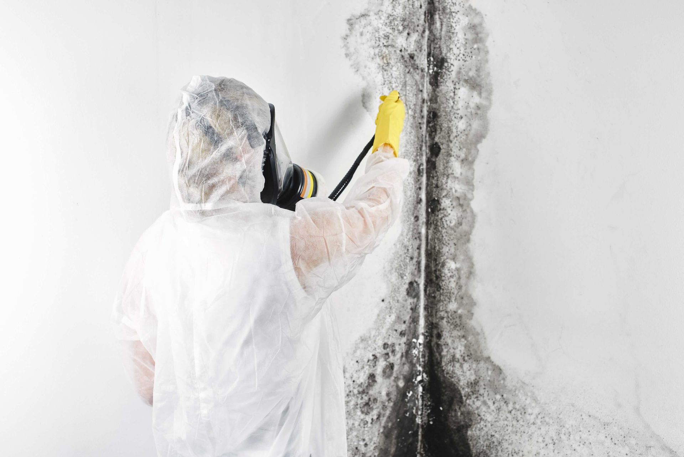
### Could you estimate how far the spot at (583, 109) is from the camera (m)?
1.240 m

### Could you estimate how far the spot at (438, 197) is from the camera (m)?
1.502 m

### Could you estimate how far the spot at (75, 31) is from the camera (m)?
1.102 m

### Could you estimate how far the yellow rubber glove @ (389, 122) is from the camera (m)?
1.268 m

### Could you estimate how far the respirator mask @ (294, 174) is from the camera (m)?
1.186 m

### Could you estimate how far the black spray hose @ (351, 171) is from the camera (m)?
1.334 m

